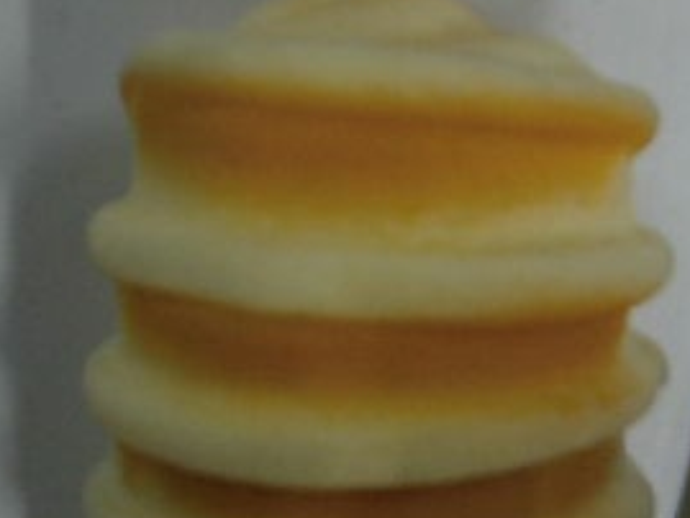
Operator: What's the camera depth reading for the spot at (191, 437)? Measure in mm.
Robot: 119 mm
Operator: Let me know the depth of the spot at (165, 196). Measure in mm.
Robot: 120 mm
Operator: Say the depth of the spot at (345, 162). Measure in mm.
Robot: 112 mm
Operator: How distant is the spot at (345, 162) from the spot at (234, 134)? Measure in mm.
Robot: 11 mm
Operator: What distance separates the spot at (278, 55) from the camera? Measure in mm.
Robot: 112 mm
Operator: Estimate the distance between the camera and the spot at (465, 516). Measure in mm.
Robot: 121 mm
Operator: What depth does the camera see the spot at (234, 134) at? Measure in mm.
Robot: 114 mm
